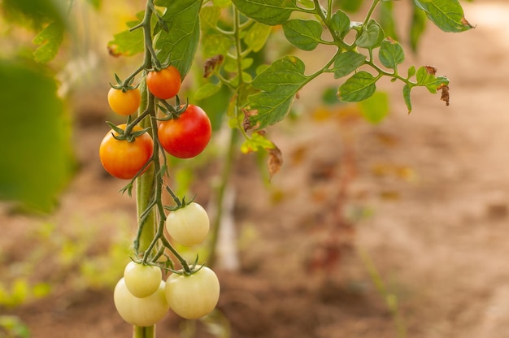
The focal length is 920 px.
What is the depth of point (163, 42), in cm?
57.1
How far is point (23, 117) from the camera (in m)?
0.35
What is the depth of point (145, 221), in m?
0.61
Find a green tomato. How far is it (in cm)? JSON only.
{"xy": [193, 293], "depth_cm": 58.8}
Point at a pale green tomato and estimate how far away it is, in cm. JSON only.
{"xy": [140, 305], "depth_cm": 59.7}
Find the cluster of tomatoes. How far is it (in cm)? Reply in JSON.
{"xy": [180, 222], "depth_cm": 59.4}
